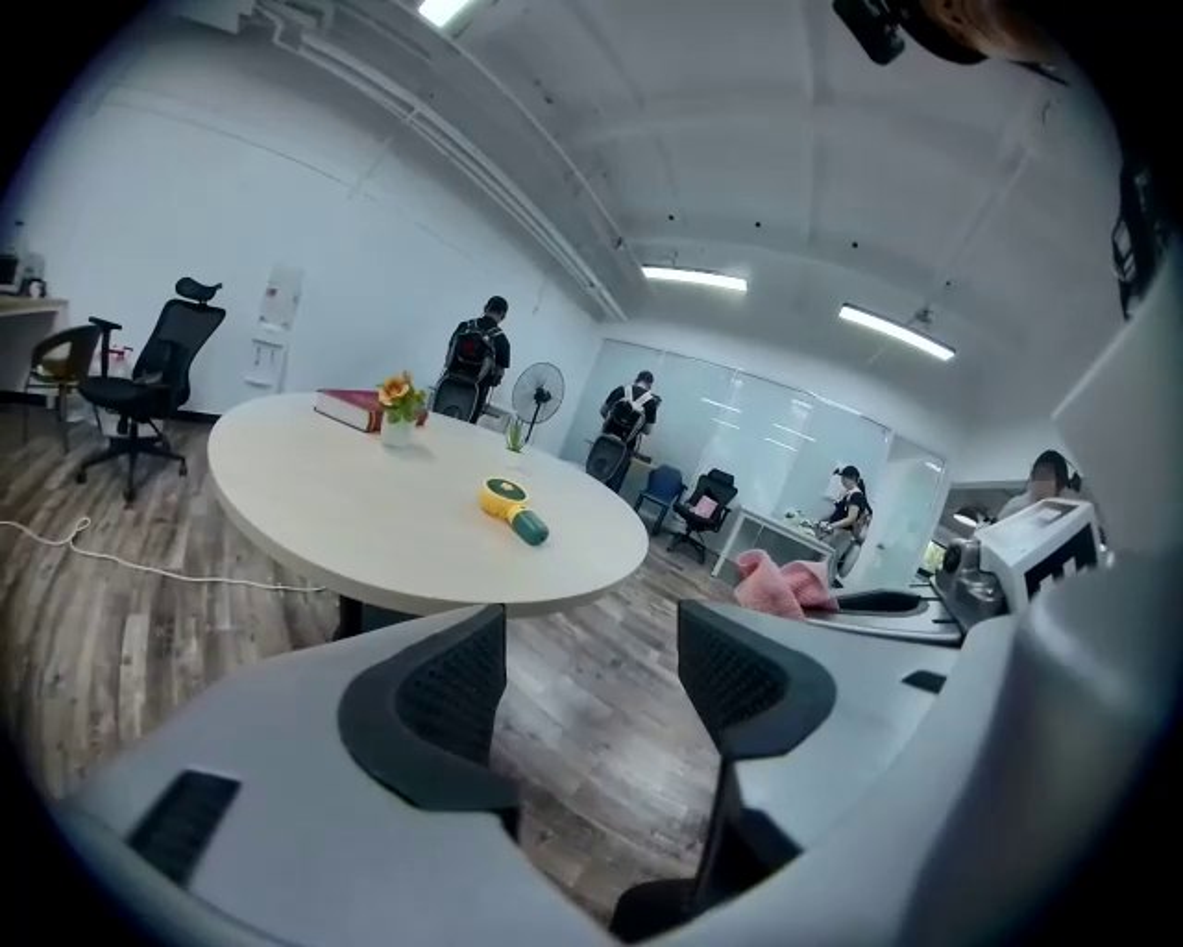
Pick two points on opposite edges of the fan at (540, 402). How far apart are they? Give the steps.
Physical span ≈ 63.5 cm
Edge pixels: (518, 380), (552, 414)
Span in the image = sqrt((552 - 518)^2 + (414 - 380)^2) = 48 px
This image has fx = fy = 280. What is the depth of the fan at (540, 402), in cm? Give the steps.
Distance = focal length * physical span / span in the image = 280 * 63.5 / 48 = 370.4 cm
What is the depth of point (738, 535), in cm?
342.9
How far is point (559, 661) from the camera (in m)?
1.097
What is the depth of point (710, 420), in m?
3.817
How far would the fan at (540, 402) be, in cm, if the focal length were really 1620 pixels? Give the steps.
Distance = focal length * physical span / span in the image = 1620 * 63.5 / 48 = 2143.1 cm
